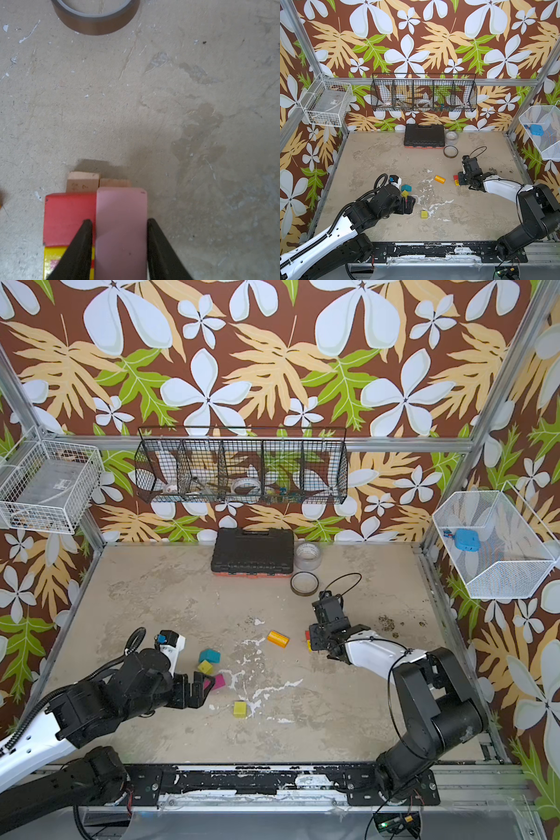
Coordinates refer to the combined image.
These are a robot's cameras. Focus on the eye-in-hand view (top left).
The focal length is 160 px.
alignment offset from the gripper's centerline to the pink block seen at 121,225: 0.2 centimeters right and 1.8 centimeters up.
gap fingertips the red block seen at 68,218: 3.3 centimeters.
